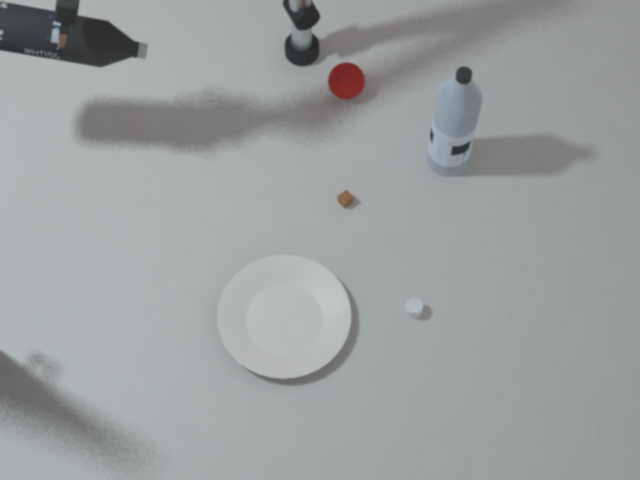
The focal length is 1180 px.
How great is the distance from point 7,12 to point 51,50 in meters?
0.100

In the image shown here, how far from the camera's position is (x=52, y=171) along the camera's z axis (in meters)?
2.444

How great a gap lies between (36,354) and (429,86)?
997 mm

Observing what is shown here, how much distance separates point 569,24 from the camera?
2.619 m

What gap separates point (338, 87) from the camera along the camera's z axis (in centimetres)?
247.5

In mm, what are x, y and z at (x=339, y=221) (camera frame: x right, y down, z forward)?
(40, -38, 2395)

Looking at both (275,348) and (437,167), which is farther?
(437,167)

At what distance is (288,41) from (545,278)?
0.754 meters

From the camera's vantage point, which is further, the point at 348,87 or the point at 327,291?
the point at 348,87

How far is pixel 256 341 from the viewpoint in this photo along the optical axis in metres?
2.273

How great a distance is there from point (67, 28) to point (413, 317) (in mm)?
846

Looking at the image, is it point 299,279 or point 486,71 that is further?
point 486,71

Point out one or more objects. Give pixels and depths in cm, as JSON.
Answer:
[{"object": "bottle", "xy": [454, 124], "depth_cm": 226.4}]

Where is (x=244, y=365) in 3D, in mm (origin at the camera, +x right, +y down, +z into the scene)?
(-143, 238, 2229)

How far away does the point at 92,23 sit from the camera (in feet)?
7.059

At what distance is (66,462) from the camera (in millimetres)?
2168

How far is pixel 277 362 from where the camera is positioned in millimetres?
2248

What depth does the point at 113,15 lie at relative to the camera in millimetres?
2624
